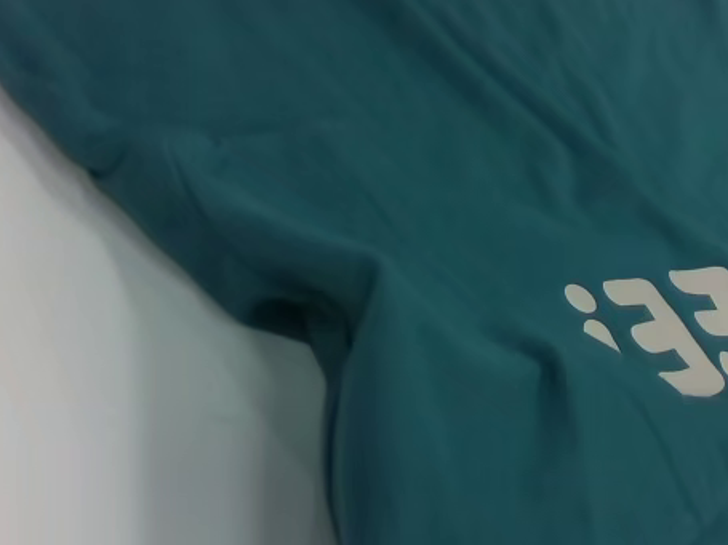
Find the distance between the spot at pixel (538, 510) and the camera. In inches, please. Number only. 9.8
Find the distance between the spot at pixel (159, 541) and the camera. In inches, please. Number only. 8.7
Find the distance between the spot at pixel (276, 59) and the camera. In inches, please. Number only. 14.1
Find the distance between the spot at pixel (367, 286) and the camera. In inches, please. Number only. 9.8
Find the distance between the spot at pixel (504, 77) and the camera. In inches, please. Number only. 16.8
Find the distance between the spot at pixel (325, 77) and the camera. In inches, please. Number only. 14.4
